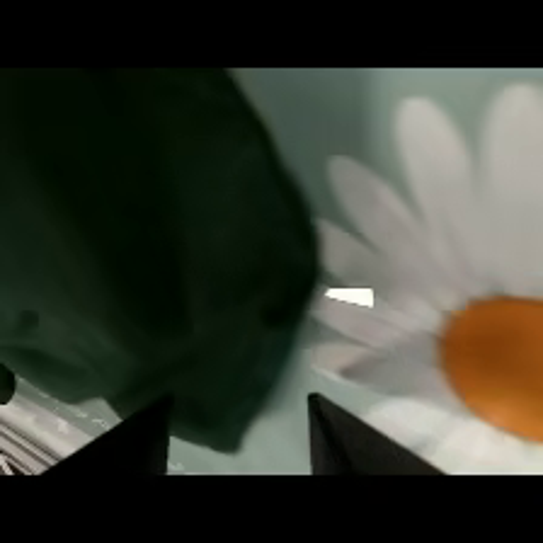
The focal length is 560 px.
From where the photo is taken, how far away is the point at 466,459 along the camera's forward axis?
0.164 metres

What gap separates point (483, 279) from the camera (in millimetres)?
129

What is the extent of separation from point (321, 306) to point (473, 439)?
0.057 metres

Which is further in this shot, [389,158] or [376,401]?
[376,401]

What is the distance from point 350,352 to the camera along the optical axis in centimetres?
17.2

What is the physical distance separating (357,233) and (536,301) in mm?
45

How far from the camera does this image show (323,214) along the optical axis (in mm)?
149

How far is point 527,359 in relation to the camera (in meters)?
0.131

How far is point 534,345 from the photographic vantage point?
0.128 metres

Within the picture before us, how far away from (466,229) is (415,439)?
0.077 meters

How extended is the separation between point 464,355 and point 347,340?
1.43 inches

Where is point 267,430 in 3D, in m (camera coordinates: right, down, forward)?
(0.013, 0.054, 0.233)

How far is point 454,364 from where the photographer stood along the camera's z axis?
0.482 ft

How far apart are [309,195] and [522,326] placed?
61mm

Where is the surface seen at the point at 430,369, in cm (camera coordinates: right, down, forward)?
(5.4, 1.9, 15.4)

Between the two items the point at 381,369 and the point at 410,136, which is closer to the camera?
the point at 410,136

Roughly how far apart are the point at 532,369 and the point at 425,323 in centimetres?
2.7

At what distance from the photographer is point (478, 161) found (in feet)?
0.378

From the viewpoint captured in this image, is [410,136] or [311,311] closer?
[410,136]

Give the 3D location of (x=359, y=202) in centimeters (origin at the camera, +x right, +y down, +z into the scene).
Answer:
(3.1, -2.5, 14.0)

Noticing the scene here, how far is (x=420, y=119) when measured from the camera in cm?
11.9
